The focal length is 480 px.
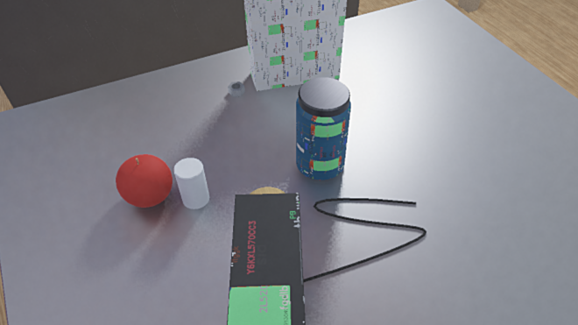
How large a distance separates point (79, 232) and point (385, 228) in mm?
426

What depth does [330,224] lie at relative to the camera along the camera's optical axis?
0.672 meters

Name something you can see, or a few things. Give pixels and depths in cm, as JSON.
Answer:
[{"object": "cylinder", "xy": [192, 183], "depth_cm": 65.2}, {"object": "jar", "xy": [322, 127], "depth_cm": 64.2}, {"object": "nut", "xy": [236, 88], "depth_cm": 87.8}]

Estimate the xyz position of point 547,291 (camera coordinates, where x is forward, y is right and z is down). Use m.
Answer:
(0.595, 0.335, 0.167)

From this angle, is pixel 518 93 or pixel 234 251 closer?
pixel 234 251

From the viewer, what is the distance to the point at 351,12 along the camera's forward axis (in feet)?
4.825

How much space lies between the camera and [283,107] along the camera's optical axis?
845 millimetres

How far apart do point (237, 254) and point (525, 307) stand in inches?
15.90

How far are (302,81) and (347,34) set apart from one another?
0.631 feet

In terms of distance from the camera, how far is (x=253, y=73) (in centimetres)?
86.7

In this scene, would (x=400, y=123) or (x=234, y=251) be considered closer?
(x=234, y=251)

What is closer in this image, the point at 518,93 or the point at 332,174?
the point at 332,174

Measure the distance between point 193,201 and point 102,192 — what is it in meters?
0.146

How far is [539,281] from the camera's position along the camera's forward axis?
0.604 meters

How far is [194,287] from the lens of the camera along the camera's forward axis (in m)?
0.608

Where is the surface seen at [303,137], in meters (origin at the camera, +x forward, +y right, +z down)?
(0.673, 0.021, -0.034)

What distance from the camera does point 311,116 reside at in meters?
0.639

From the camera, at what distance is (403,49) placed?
3.162ft
